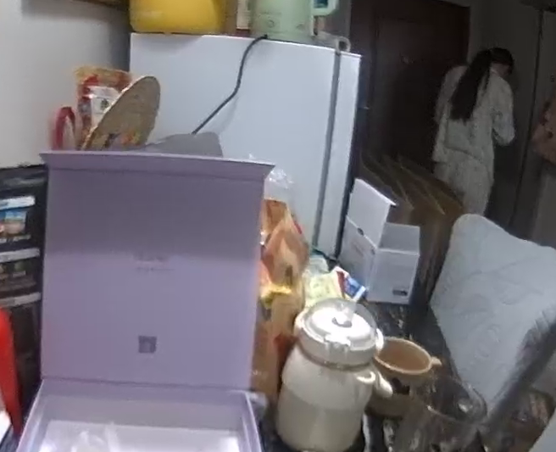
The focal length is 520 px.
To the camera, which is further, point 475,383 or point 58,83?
point 58,83

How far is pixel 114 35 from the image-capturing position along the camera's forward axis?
47.53 inches

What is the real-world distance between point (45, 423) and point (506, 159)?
320.4 cm

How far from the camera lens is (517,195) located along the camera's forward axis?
112.35 inches

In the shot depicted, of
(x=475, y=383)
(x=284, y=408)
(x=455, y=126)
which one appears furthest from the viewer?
(x=455, y=126)

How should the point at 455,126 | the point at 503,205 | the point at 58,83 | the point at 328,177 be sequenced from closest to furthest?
the point at 58,83 < the point at 328,177 < the point at 455,126 < the point at 503,205

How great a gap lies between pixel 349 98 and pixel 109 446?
902mm

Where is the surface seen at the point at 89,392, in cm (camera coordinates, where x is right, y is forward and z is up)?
(-19.4, 49.6, -17.1)

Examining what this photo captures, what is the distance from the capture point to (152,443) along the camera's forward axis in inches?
19.60

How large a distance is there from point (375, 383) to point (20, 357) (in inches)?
15.18

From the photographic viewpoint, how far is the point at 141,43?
1110 mm

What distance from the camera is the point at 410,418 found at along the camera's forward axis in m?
0.497

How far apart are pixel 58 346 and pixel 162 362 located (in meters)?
0.110

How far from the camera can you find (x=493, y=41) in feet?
11.042

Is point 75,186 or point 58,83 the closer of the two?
point 75,186

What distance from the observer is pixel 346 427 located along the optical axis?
20.13 inches

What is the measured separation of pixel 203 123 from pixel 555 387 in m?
1.777

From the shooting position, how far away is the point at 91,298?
50.0cm

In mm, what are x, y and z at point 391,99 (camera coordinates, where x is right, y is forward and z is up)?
(898, 3894, 984)

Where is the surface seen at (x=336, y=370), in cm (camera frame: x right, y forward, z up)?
(5.9, 49.3, -13.6)

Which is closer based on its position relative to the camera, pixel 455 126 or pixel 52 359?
pixel 52 359

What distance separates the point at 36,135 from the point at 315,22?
0.660m

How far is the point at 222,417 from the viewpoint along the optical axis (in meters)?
0.533
